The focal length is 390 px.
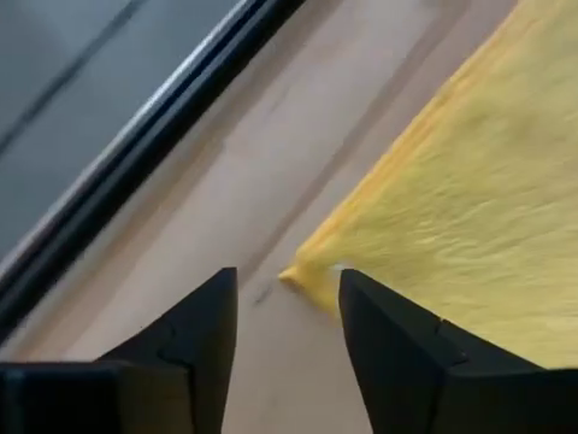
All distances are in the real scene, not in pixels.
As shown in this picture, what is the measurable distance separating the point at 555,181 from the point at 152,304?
0.687 ft

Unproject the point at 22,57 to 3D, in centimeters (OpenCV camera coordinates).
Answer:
(-117.3, -70.3, 162.4)

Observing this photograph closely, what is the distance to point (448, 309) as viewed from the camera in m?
0.182

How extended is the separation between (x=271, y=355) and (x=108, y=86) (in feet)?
5.235

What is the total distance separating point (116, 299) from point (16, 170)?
1.593 m

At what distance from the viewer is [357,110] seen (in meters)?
0.222

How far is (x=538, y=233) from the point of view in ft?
0.608

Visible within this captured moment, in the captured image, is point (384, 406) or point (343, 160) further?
point (343, 160)

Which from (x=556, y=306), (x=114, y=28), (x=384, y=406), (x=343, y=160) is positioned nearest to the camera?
(x=384, y=406)

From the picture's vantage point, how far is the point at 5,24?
1711 mm

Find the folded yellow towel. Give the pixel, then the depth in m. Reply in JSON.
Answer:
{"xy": [475, 206], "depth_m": 0.194}

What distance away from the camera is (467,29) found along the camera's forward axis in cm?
22.5

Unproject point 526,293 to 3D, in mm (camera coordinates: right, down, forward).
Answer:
(104, 34, 178)

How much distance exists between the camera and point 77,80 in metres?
1.540

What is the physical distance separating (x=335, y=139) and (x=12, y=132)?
1.776 meters

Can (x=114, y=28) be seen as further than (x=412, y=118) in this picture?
Yes

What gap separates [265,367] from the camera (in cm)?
18.6

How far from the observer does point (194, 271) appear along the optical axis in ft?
0.681
